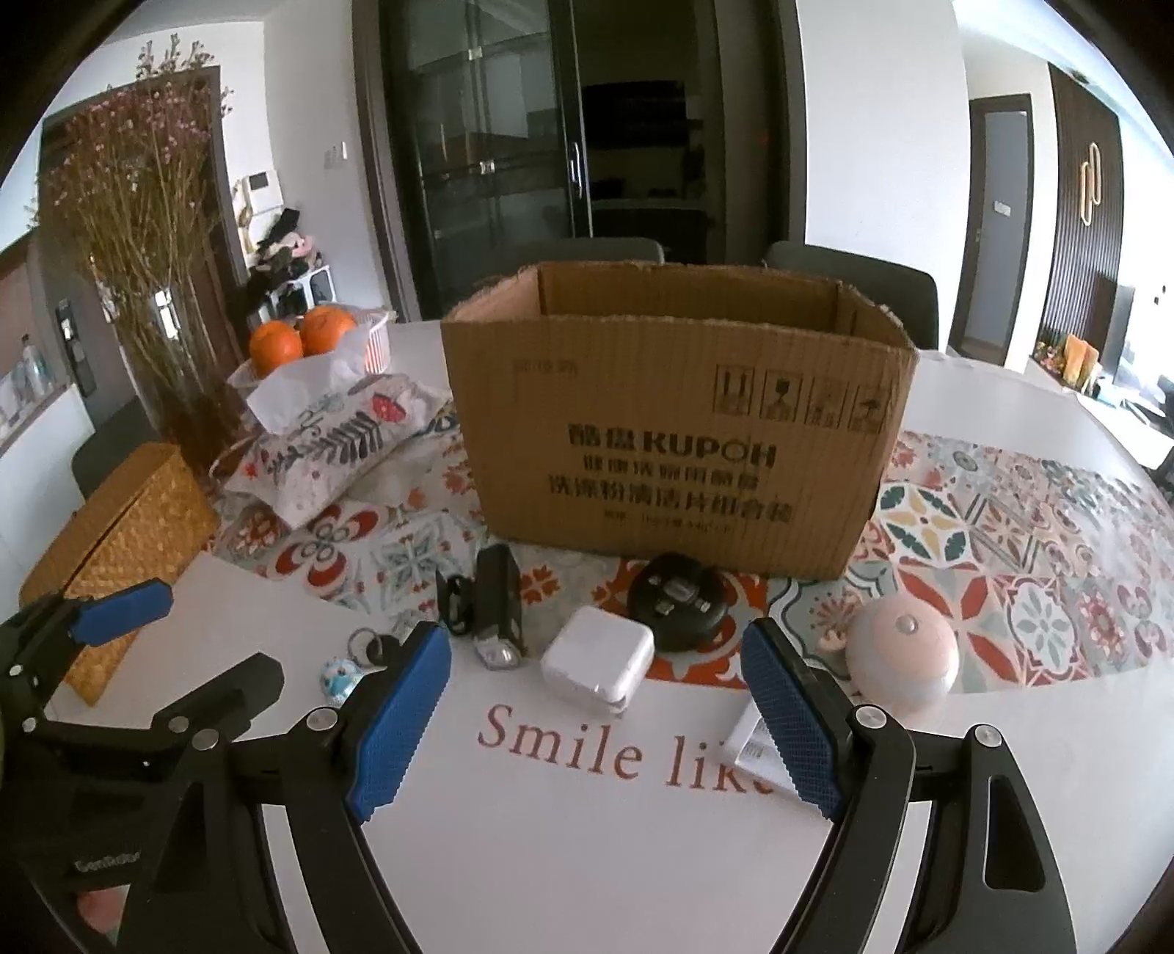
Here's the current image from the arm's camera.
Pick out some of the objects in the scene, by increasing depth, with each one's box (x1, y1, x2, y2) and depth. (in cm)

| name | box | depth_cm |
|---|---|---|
| white rectangular object | [722, 697, 799, 798] | 17.6 |
| pink round device | [846, 593, 960, 715] | 17.7 |
| cardboard box | [442, 263, 917, 579] | 19.5 |
| white rectangular object | [541, 606, 655, 716] | 20.0 |
| black round gadget | [627, 553, 729, 652] | 22.4 |
| floral fabric bag | [225, 375, 448, 529] | 34.3 |
| orange fruit | [249, 321, 303, 379] | 42.7 |
| orange fruit | [302, 305, 357, 356] | 45.4 |
| black chair | [764, 241, 938, 349] | 64.2 |
| black chair | [492, 237, 665, 274] | 73.8 |

